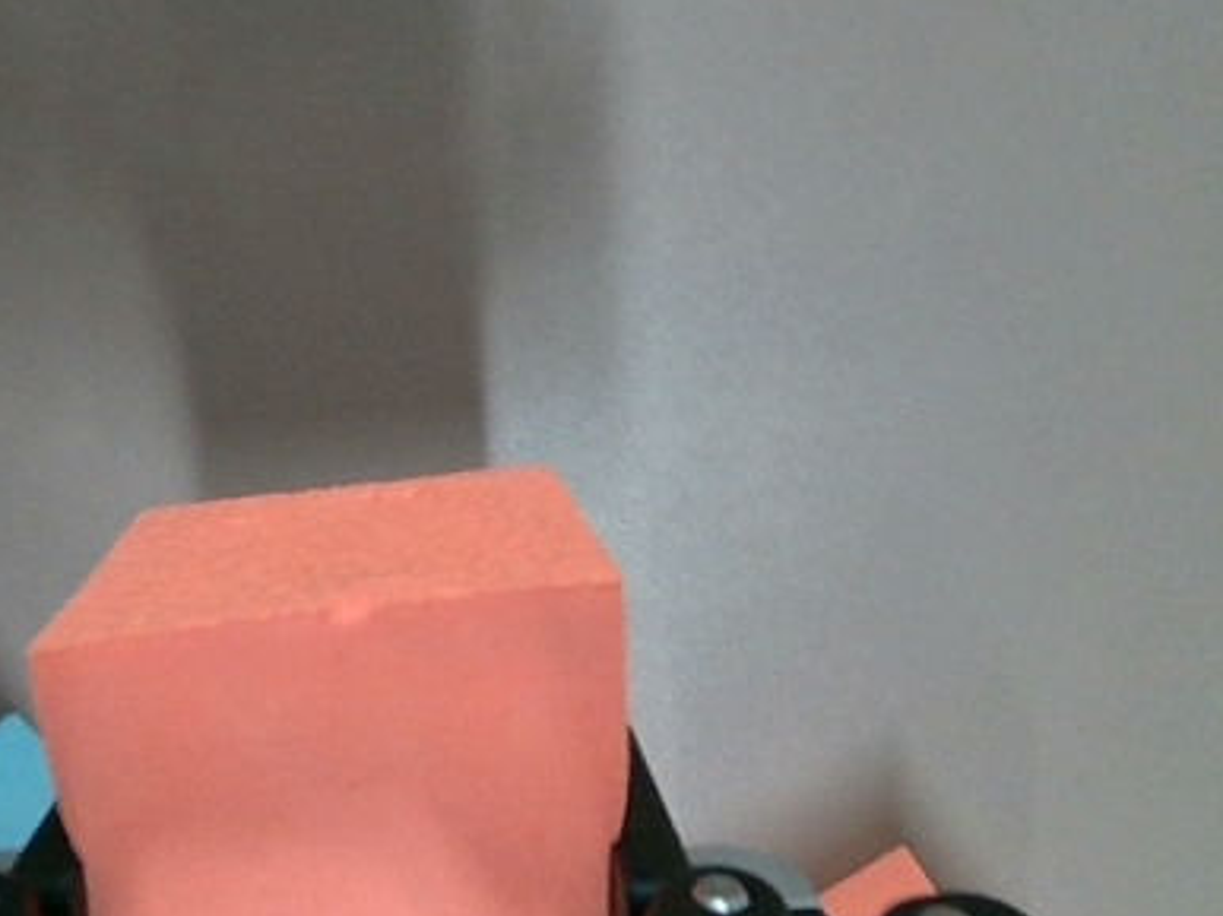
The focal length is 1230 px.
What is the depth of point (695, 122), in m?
0.252
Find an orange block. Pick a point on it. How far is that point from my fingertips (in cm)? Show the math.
Where the fingertips would meet: at (370, 772), depth: about 16.4 cm
Orange block: at (334, 708), depth: about 12.0 cm
Ahead = object depth - fingertip depth = 12.0 - 16.4 = -4.4 cm
Right of the fingertips: about -0.1 cm
Down from the fingertips: about -2.2 cm
Straight-line distance = sqrt(ahead^2 + right^2 + down^2) = sqrt((-4.4)^2 + (-0.1)^2 + (-2.2)^2) = 4.9 cm
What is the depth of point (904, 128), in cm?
25.3
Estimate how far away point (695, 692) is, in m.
0.272
